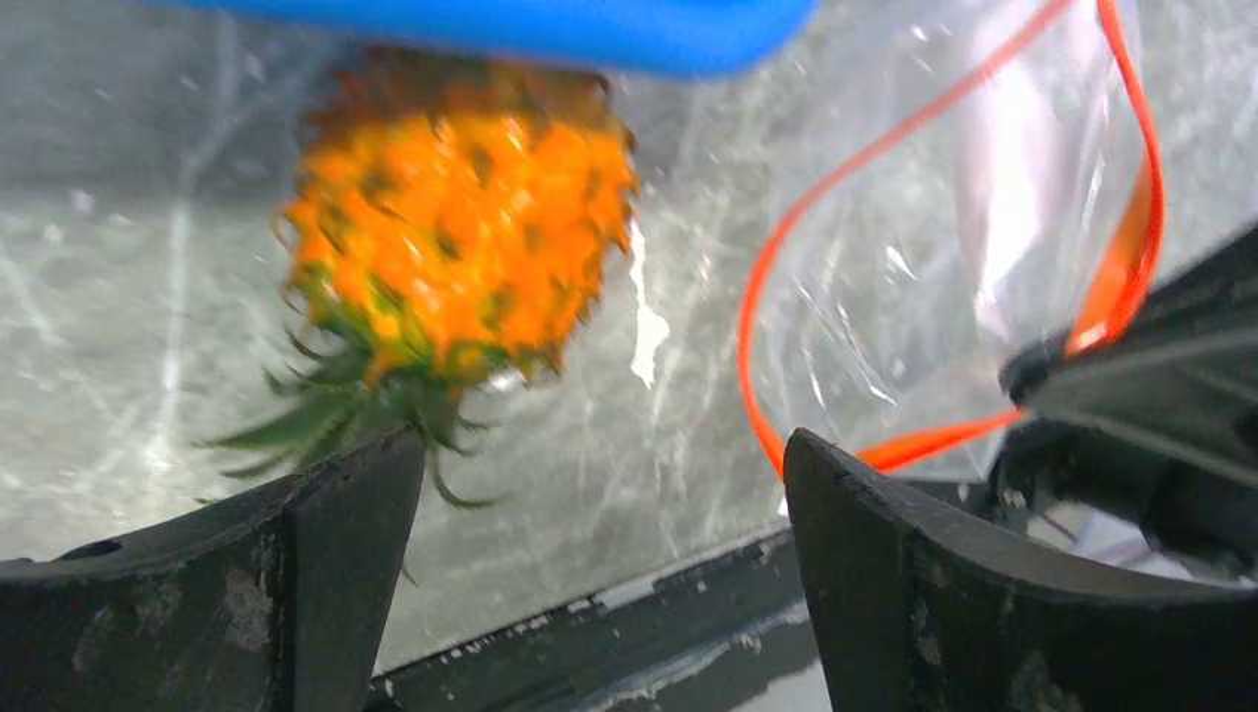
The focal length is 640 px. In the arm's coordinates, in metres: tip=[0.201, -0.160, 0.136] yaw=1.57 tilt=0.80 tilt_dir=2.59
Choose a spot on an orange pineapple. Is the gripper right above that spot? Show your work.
Orange pineapple: at (456, 215)
Where the gripper would land: (461, 334)
Error right in the image ~ -0.022 m
Error up in the image ~ 0.050 m
Image right, in the arm's axes = (cos(yaw), sin(yaw)) = (cos(1.57), sin(1.57)) = (0.001, 1.000)
Image up, in the arm's axes = (-sin(yaw), cos(yaw)) = (-1.000, 0.001)
Move = error right * image right + error up * image up = -0.022 * (0.001, 1.000) + 0.050 * (-1.000, 0.001) = (-0.050, -0.022) m
Target = tip + move = (0.201, -0.160) + (-0.050, -0.022) = (0.151, -0.182) m
Length of the move = sqrt((-0.050)**2 + (-0.022)**2) = 0.055 m
Lined up (within 0.02 m)? 0.055 >= 0.02, so no
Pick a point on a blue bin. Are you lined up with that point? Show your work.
Blue bin: at (666, 37)
Where the gripper would land: (461, 334)
Error right in the image ~ 0.017 m
Error up in the image ~ 0.088 m
Image right, in the arm's axes = (cos(yaw), sin(yaw)) = (cos(1.57), sin(1.57)) = (0.001, 1.000)
Image up, in the arm's axes = (-sin(yaw), cos(yaw)) = (-1.000, 0.001)
Move = error right * image right + error up * image up = 0.017 * (0.001, 1.000) + 0.088 * (-1.000, 0.001) = (-0.088, 0.017) m
Target = tip + move = (0.201, -0.160) + (-0.088, 0.017) = (0.113, -0.143) m
Length of the move = sqrt((-0.088)**2 + 0.017**2) = 0.090 m
Lined up (within 0.02 m)? 0.090 >= 0.02, so no
